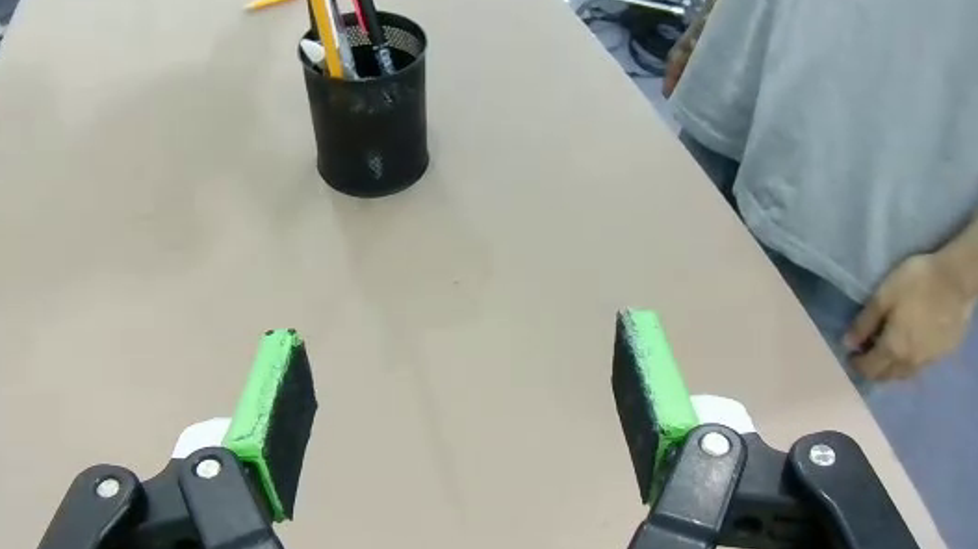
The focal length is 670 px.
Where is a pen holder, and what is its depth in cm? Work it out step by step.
Pixel: (370, 119)
Edge pixels: (361, 28), (371, 196)
Span in pixels = √((371 − 361)² + (196 − 28)²) = 168 px
True span ≈ 11.1 cm
Depth = focal length × true span / span in pixels = 670 × 11.1 / 168 = 44.3 cm
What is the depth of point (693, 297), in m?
0.394
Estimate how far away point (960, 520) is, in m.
1.062
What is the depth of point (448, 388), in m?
0.352
